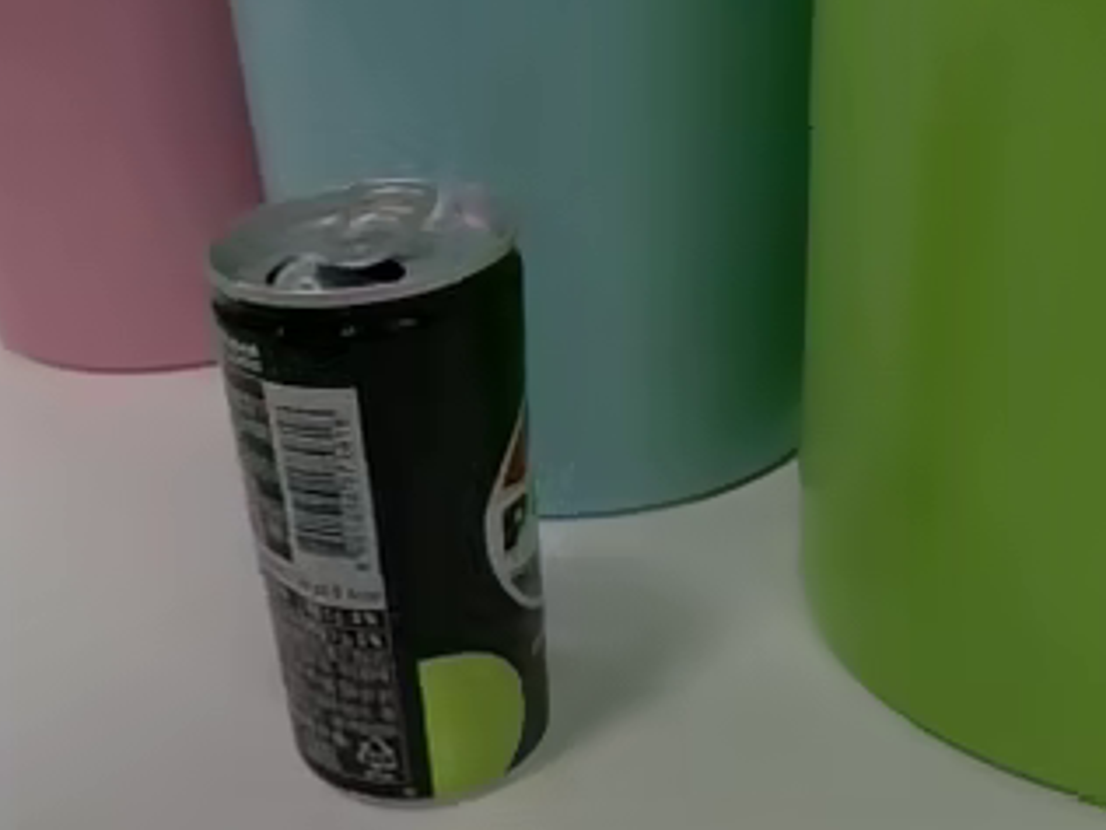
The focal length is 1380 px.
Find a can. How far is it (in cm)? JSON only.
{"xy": [383, 492], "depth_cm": 21.9}
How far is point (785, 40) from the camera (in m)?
0.286
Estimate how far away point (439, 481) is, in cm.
22.0
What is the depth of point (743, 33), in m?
0.280
